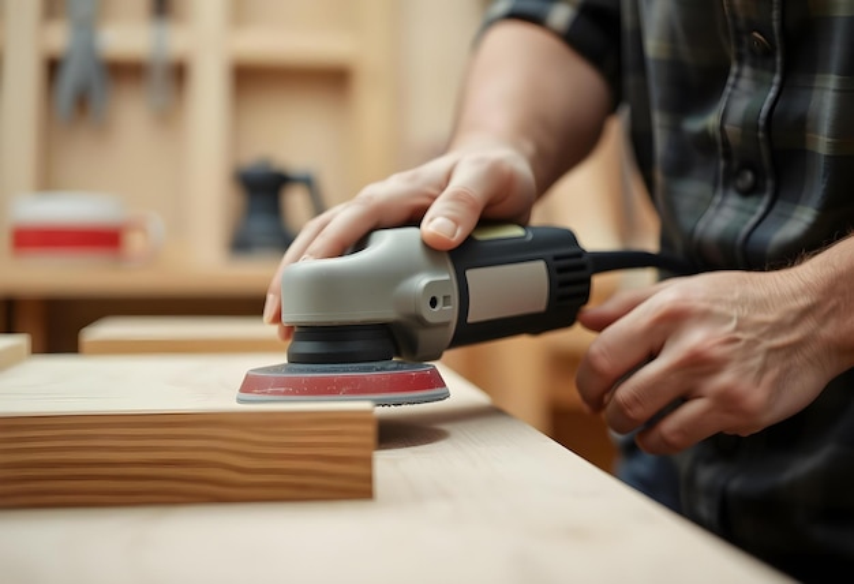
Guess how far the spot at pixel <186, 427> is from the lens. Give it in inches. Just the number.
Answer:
32
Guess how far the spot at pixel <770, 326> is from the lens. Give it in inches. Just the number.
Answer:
39
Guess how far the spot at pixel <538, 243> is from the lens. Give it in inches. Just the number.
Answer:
42
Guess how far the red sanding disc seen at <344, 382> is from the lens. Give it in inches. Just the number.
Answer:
36
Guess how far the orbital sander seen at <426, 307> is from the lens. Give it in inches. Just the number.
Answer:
38
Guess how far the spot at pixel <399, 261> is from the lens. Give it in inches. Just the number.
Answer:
38
